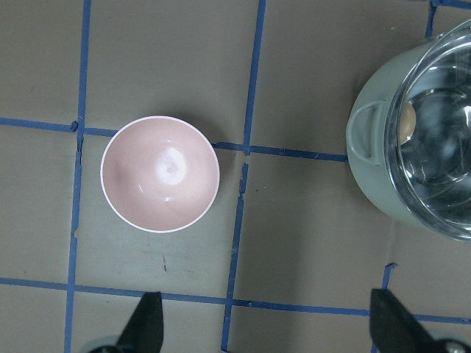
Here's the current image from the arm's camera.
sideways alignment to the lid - 0.243 meters to the right
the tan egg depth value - 0.426 meters
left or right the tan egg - Right
